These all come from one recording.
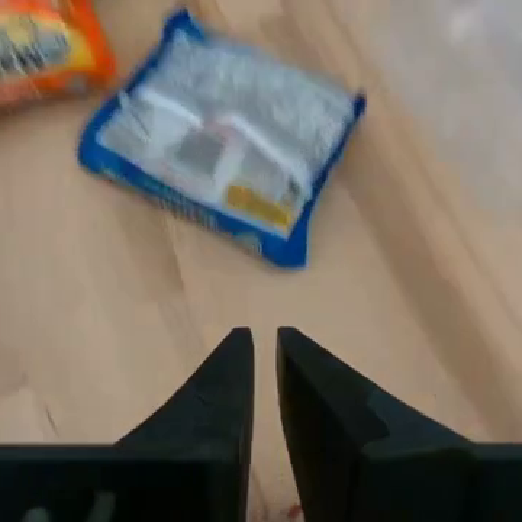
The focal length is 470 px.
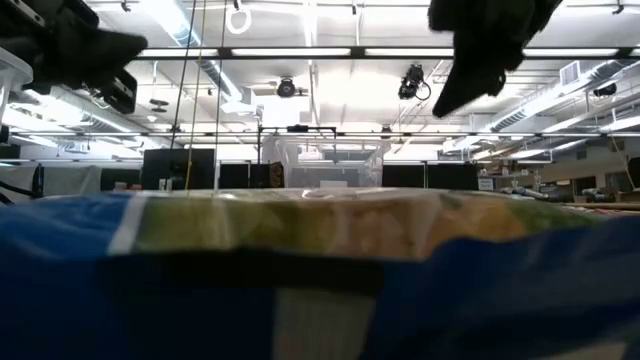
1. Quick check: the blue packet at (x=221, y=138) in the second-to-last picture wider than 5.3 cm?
Yes.
